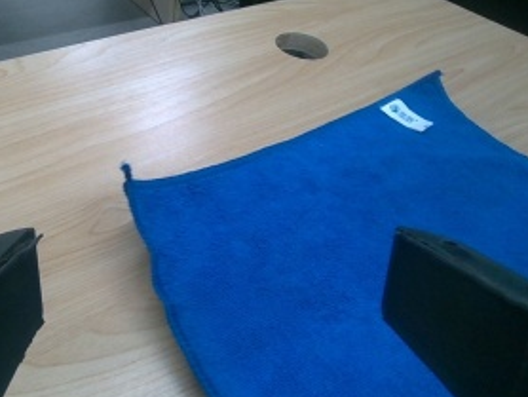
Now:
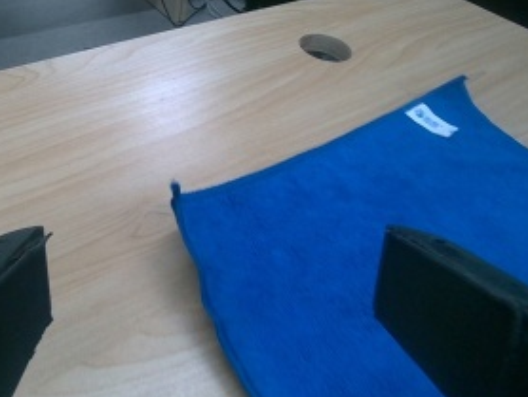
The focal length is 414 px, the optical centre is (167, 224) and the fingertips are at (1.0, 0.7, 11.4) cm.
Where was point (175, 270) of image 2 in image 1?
[131, 266]
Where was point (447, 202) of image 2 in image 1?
[419, 196]
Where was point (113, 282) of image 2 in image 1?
[65, 279]
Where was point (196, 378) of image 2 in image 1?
[146, 378]
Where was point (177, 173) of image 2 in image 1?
[140, 169]
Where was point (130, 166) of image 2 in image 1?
[92, 162]
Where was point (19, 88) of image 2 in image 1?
out of view
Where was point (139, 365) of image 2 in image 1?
[86, 365]
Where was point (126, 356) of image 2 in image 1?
[73, 355]
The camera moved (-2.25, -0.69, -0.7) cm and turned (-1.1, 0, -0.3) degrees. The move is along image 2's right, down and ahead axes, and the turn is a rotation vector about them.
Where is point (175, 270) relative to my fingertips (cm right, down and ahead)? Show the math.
Same point in image 1: (131, 266)
Lens distortion: small
Corrected for the turn = (131, 266) rotated by (1.1, 0, 0.3) degrees = (131, 258)
Shift in x = 131 − 175 = -44 px
Pixels from centre = 131 − 167 = -36 px
Depth = (focal length × move right − pixels from centre × move ahead) ÷ shift = (414 × (-2.25) − (-36) × (-0.7)) ÷ (-44) = (-931.5 − 25.2) ÷ (-44) = -956.7 ÷ (-44) = 21.7 cm
Right of the camera = (x − centre x) × depth ÷ focal length = (175 − 167) × 21.7 ÷ 414 = 0.4 cm
Down from the camera = (y − centre y) × depth ÷ focal length = (270 − 224) × 21.7 ÷ 414 = 2.4 cm
Offset = (right, down, depth) − fingertips = (0.4, 2.4, 21.7) − (1.0, 0.7, 11.4) = (-0.6, 1.7, 10.3) cm
Between the fingers? no
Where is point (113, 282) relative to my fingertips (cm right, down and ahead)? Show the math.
Same point in image 1: (65, 279)
Lens distortion: small
Corrected for the turn = (65, 279) rotated by (1.1, 0, 0.3) degrees = (65, 270)
Shift in x = 65 − 113 = -48 px
Pixels from centre = 65 − 167 = -102 px
Depth = (focal length × move right − pixels from centre × move ahead) ÷ shift = (414 × (-2.25) − (-102) × (-0.7)) ÷ (-48) = (-931.5 − 71.4) ÷ (-48) = -1002.9 ÷ (-48) = 20.9 cm
Right of the camera = (x − centre x) × depth ÷ focal length = (113 − 167) × 20.9 ÷ 414 = -2.7 cm
Down from the camera = (y − centre y) × depth ÷ focal length = (282 − 224) × 20.9 ÷ 414 = 2.9 cm
Offset = (right, down, depth) − fingertips = (-2.7, 2.9, 20.9) − (1.0, 0.7, 11.4) = (-3.7, 2.2, 9.5) cm
Between the fingers? no
